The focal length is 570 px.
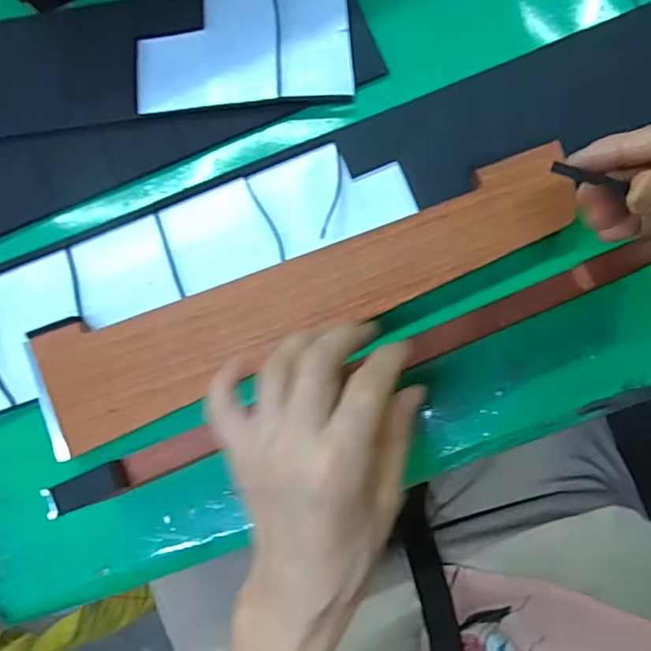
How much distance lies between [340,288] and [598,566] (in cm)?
26.6

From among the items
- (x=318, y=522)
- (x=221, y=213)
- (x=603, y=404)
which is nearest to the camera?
(x=318, y=522)

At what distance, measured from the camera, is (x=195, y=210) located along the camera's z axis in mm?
379

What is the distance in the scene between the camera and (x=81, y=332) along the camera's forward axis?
351 mm

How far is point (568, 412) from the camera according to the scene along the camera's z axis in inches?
13.53

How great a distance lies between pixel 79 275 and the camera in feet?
1.248

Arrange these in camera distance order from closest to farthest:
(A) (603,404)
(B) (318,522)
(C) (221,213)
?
(B) (318,522), (A) (603,404), (C) (221,213)

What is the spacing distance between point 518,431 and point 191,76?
0.320m

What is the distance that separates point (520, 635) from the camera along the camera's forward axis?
36.6 centimetres

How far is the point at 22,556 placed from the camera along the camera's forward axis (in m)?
0.363

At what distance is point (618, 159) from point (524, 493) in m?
0.297

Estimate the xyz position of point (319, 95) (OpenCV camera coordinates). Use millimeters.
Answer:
(-4, -154, 378)

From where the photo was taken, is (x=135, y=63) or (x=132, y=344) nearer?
(x=132, y=344)

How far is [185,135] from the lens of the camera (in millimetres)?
390

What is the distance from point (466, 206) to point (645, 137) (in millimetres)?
116

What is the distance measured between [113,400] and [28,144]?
19.7 centimetres

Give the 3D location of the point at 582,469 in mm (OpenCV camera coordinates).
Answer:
(205, 114, 450)

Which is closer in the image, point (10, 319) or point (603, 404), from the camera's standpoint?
point (603, 404)

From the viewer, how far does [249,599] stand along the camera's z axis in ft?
0.807

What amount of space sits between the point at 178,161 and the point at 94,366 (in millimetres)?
152

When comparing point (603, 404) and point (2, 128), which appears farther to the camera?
point (2, 128)

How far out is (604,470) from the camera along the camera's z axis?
0.456m

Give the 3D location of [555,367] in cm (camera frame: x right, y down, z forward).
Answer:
(14.1, 2.6, 34.7)
